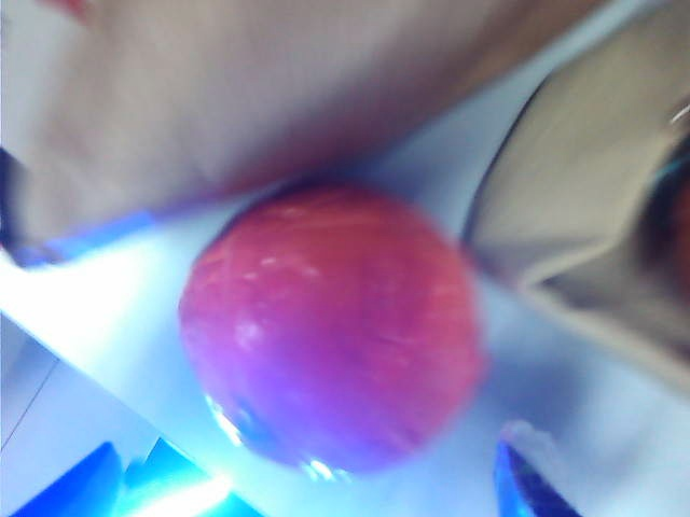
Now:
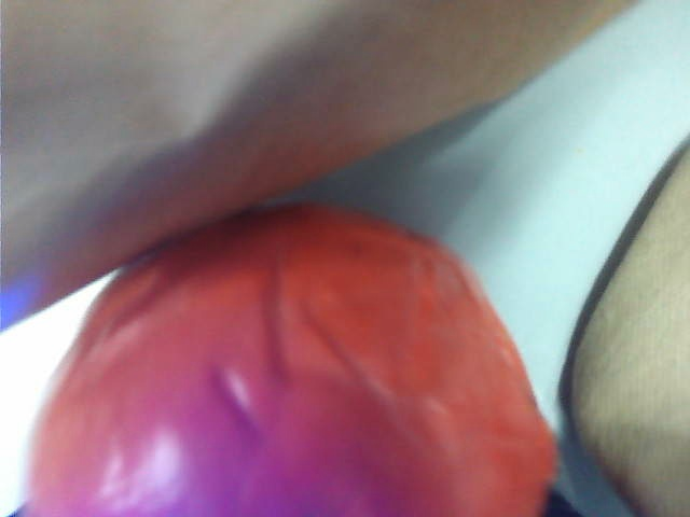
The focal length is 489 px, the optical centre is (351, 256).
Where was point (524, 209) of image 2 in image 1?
[445, 128]
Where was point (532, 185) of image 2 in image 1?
[451, 113]
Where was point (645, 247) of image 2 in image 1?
[515, 147]
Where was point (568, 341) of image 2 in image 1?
[470, 210]
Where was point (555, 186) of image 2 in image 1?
[465, 113]
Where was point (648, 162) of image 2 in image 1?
[522, 96]
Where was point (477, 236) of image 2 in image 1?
[415, 147]
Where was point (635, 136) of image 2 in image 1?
[515, 80]
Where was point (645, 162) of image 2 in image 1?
[520, 96]
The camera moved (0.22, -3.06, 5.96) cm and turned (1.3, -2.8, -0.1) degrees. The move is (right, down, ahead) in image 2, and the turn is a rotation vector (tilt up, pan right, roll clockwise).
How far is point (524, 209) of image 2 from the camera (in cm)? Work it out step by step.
In image 1: (445, 128)
Lens distortion: small
Corrected for the turn = (445, 128) rotated by (-1.3, 2.8, 0.1) degrees = (470, 139)
Disparity in y = 139 - 209 = -70 px
Pixels from centre = 139 - 256 = -117 px
Depth = (focal length * move down - pixels from centre * move ahead) / disparity = (489 * (-3.06) - (-117) * 5.96) / (-70) = (-1496.34 - (-697.32)) / (-70) = -799.02 / (-70) = 11.4 cm
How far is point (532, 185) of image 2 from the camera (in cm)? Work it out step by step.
In image 1: (451, 113)
Lens distortion: small
Corrected for the turn = (451, 113) rotated by (-1.3, 2.8, 0.1) degrees = (476, 124)
Disparity in y = 124 - 185 = -61 px
Pixels from centre = 124 - 256 = -132 px
Depth = (focal length * move down - pixels from centre * move ahead) / disparity = (489 * (-3.06) - (-132) * 5.96) / (-61) = (-1496.34 - (-786.72)) / (-61) = -709.62 / (-61) = 11.6 cm
